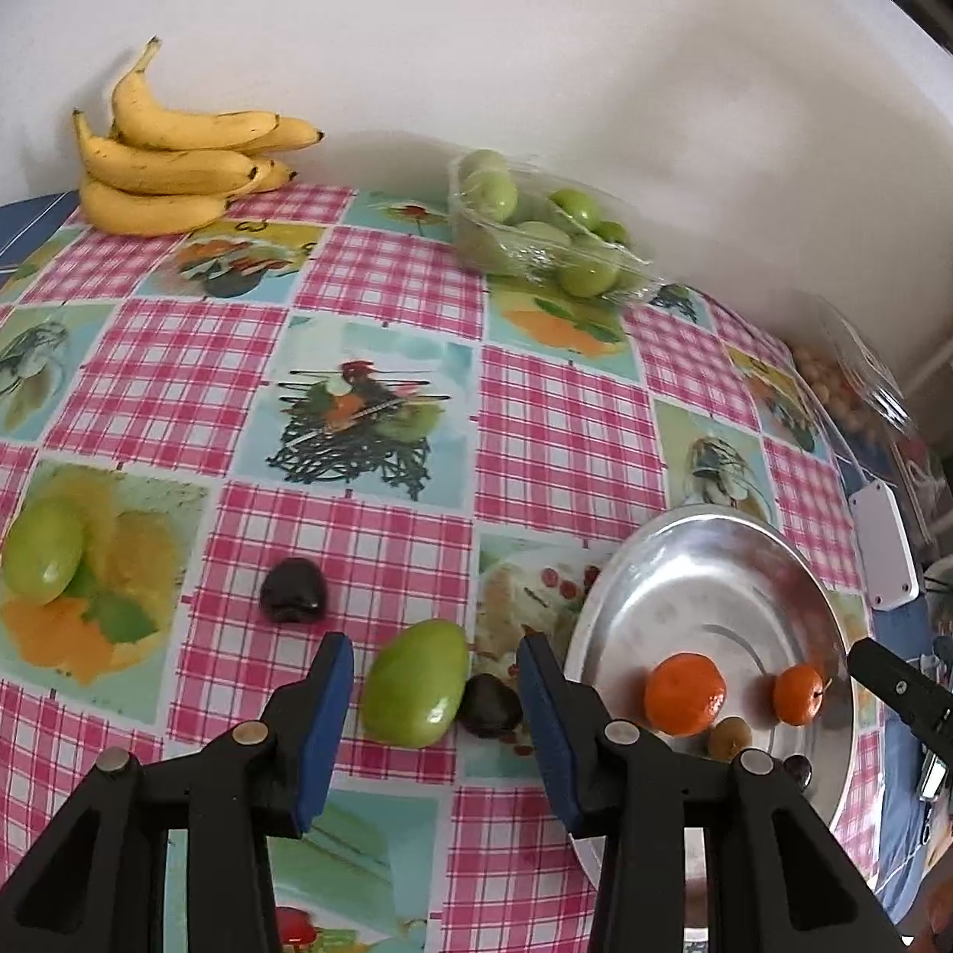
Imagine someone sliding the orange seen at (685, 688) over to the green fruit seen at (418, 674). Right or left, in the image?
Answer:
Left.
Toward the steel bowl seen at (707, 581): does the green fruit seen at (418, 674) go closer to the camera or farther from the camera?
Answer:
Farther.
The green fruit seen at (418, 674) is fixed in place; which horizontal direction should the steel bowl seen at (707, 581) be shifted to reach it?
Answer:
Left.
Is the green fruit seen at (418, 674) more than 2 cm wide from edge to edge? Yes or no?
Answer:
Yes.
